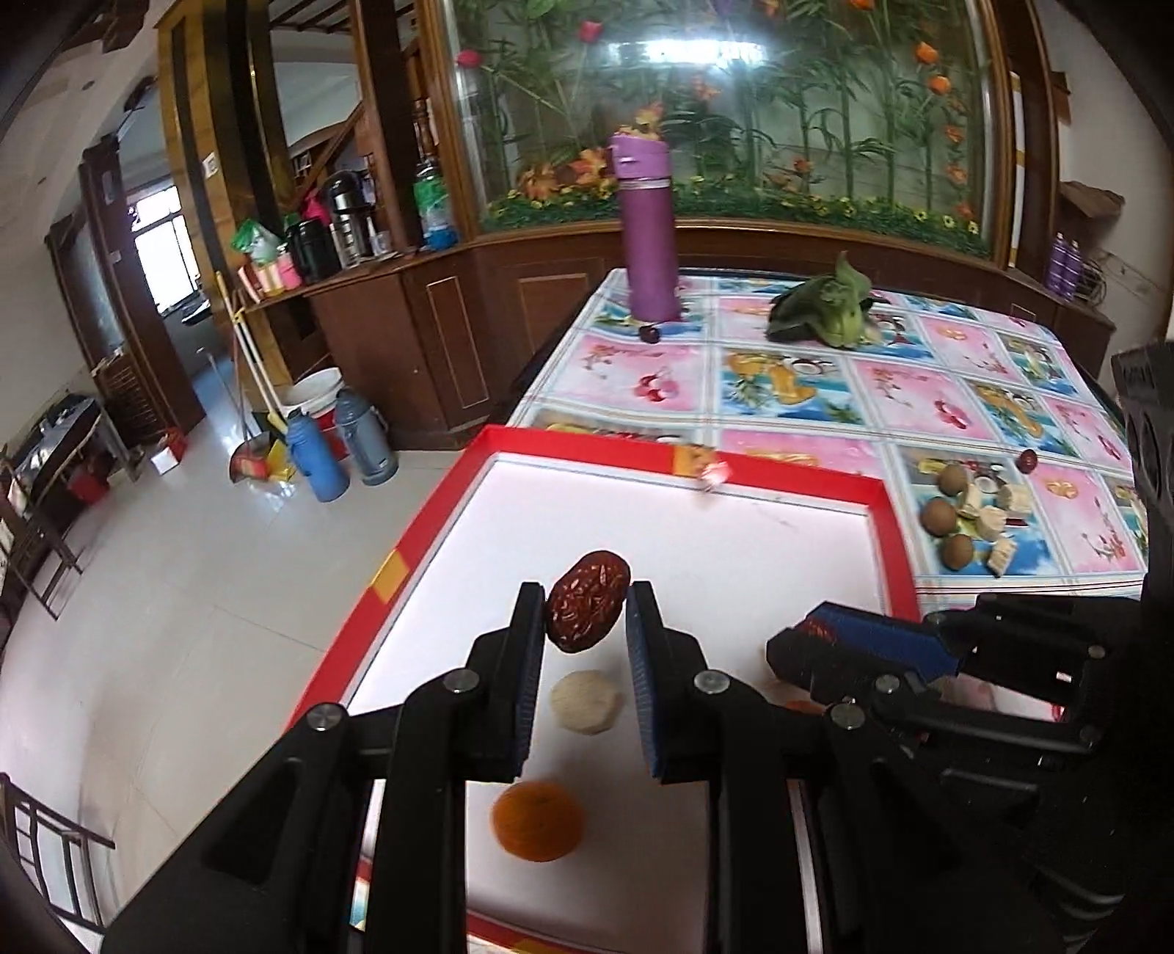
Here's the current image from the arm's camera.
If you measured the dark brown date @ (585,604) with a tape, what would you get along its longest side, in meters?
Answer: around 0.029 m
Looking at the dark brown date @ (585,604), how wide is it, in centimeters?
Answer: Best guess: 1.8 cm.
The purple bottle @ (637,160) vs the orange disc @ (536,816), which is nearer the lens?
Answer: That would be the orange disc.
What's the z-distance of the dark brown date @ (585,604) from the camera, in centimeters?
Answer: About 11.3 cm.
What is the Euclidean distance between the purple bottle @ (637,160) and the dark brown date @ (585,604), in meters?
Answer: That's roughly 0.456 m.
